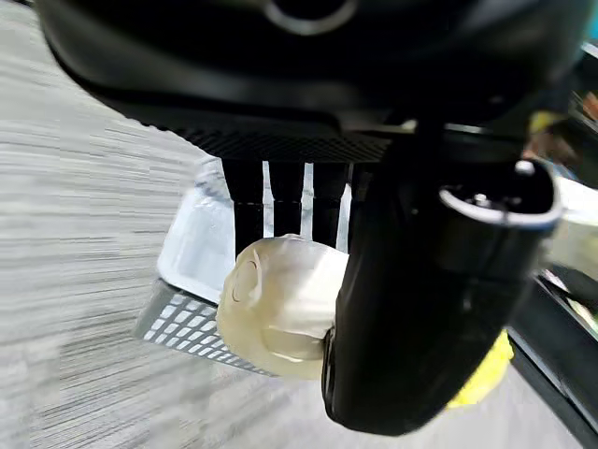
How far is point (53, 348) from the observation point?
61.9 centimetres

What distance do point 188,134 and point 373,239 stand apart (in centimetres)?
5.4

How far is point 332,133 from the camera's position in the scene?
6.2cm

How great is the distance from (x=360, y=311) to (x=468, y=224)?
0.106ft

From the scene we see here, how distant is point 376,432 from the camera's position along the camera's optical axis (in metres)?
0.083

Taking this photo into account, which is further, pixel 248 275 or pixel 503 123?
pixel 248 275

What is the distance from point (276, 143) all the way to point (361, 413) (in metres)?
0.078

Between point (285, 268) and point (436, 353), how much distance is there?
0.254 feet

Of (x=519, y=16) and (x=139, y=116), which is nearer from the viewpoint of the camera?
(x=519, y=16)

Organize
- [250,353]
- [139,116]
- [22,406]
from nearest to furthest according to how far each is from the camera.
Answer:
[139,116]
[250,353]
[22,406]

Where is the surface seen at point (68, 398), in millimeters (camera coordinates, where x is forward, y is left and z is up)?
(574, 499, -330)

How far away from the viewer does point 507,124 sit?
0.054 meters

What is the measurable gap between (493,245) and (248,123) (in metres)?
0.055

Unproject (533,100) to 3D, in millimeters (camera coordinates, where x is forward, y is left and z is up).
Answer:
(51, -40, 25)

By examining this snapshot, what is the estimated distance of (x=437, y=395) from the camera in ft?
0.238

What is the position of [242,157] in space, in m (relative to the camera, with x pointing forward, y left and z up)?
(0.094, 0.023, 0.026)

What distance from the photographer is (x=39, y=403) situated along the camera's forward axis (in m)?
0.544

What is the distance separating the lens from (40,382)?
0.567 metres

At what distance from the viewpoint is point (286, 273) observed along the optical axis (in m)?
0.128

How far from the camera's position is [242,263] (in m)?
0.137

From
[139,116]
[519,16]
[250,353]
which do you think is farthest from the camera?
[250,353]

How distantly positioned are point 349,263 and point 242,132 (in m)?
0.042

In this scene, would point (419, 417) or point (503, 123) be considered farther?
point (419, 417)
